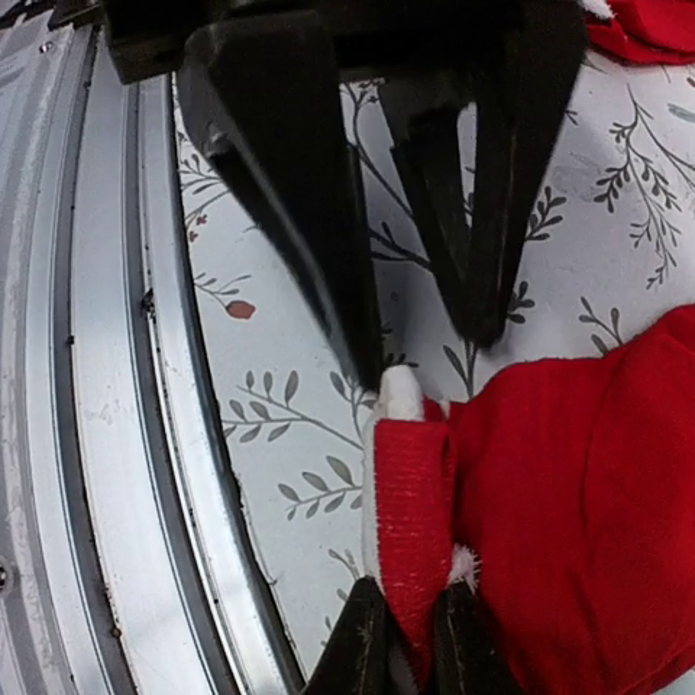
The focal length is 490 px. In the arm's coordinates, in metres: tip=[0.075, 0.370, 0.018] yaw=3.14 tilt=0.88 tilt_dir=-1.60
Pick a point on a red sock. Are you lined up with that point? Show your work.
Red sock: pixel (645, 488)
Spot straight below the gripper: (410, 593)
Offset right in the picture ≈ 0.055 m
Offset up in the picture ≈ 0.020 m
Picture right, in the arm's axes = (cos(yaw), sin(yaw)) = (cos(3.14), sin(3.14)) = (-1.000, 0.002)
Picture up, in the arm's axes = (-sin(yaw), cos(yaw)) = (-0.002, -1.000)
Move = offset right × picture right + offset up × picture up = 0.055 × (-1.000, 0.002) + 0.020 × (-0.002, -1.000) = (-0.055, -0.020) m
Target = tip + move = (0.075, 0.370) + (-0.055, -0.020) = (0.020, 0.350) m
Length of the move = √((-0.055)² + (-0.020)²) = 0.059 m
Lined up (within 0.02 m)? 0.059 ≥ 0.02, so no
